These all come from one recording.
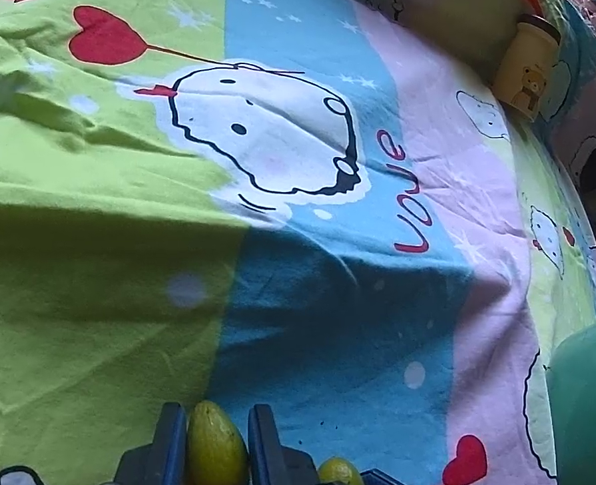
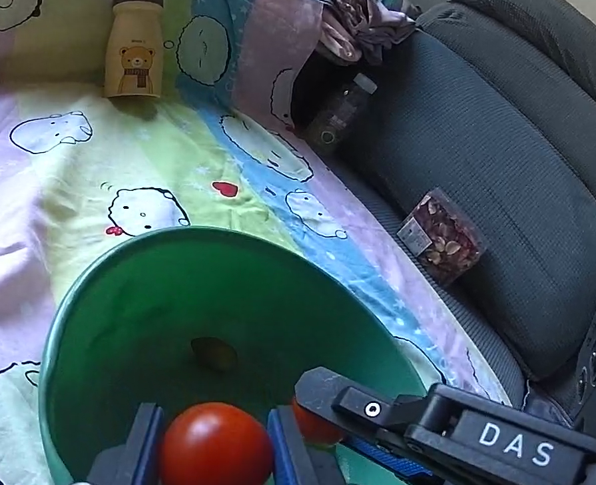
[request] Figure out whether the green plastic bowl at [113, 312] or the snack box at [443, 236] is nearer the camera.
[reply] The green plastic bowl is closer.
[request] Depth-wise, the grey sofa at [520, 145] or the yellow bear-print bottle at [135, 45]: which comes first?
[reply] The yellow bear-print bottle, by the look of it.
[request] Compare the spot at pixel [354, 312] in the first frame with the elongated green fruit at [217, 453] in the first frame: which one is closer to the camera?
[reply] The elongated green fruit at [217, 453] in the first frame is closest.
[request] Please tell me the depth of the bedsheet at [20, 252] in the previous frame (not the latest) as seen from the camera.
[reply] Maybe 89 mm.
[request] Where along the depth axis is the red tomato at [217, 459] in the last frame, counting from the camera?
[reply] Roughly 87 mm.
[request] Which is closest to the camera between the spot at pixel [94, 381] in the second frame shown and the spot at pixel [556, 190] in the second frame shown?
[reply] Should be the spot at pixel [94, 381] in the second frame shown.
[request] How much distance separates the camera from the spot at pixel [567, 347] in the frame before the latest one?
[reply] That's 217 mm.
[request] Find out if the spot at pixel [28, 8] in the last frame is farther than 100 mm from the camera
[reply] Yep
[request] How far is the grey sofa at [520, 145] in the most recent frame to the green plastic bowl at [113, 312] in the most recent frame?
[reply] ~735 mm
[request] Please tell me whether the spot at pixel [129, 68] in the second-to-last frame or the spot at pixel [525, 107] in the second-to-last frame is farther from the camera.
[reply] Probably the spot at pixel [525, 107] in the second-to-last frame.
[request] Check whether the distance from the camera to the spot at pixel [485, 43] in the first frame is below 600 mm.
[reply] Yep
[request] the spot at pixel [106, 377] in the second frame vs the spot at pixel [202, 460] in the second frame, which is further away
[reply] the spot at pixel [106, 377] in the second frame
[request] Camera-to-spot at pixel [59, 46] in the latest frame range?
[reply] 377 mm.
